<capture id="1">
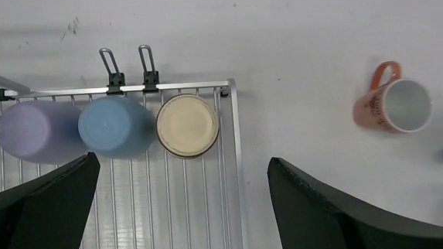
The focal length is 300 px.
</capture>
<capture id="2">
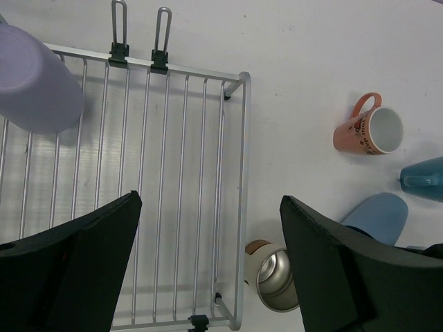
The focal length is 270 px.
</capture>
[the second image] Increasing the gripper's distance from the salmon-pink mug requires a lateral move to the left.
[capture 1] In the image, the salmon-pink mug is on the right.
